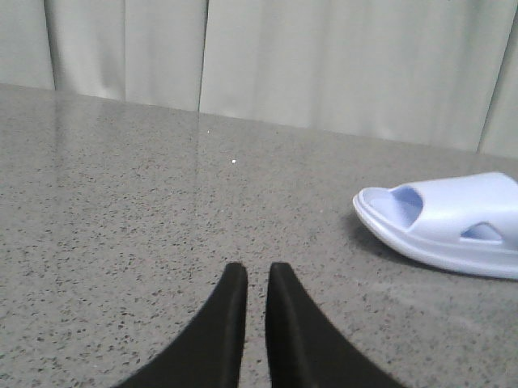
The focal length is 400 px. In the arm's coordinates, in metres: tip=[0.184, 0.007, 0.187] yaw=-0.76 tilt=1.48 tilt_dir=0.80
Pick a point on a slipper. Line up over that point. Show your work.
Slipper: at (454, 224)
Spot straight below the gripper: below the image
Gap right in the image ≈ 0.155 m
Gap up in the image ≈ 0.159 m
Image right, in the arm's axes = (cos(yaw), sin(yaw)) = (cos(-0.76), sin(-0.76)) = (0.725, -0.689)
Image up, in the arm's axes = (-sin(yaw), cos(yaw)) = (0.689, 0.725)
Move = gap right * image right + gap up * image up = 0.155 * (0.725, -0.689) + 0.159 * (0.689, 0.725) = (0.222, 0.008) m
Goal = tip + move = (0.184, 0.007) + (0.222, 0.008) = (0.406, 0.015) m
Distance to move = sqrt(0.222^2 + 0.008^2) = 0.222 m
Lined up before moving (within 0.02 m)? 0.222 >= 0.02, so no
